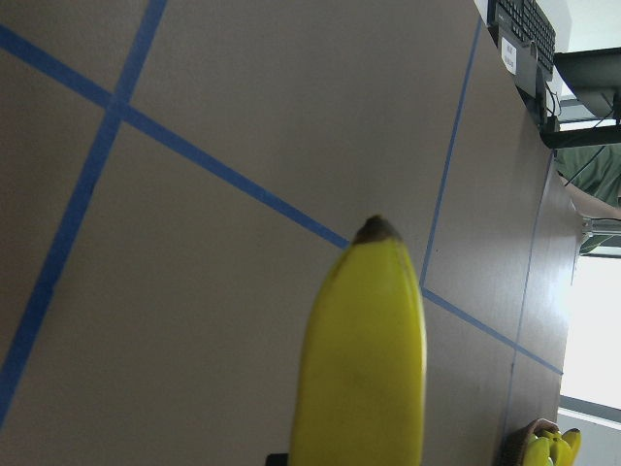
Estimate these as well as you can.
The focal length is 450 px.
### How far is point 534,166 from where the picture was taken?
84.5 cm.

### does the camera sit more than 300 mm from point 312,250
Yep.

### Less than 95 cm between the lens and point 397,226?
Yep.

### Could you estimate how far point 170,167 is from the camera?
28.2 cm.

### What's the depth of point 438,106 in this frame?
54.5 cm.

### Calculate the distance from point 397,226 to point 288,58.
22.0 cm.

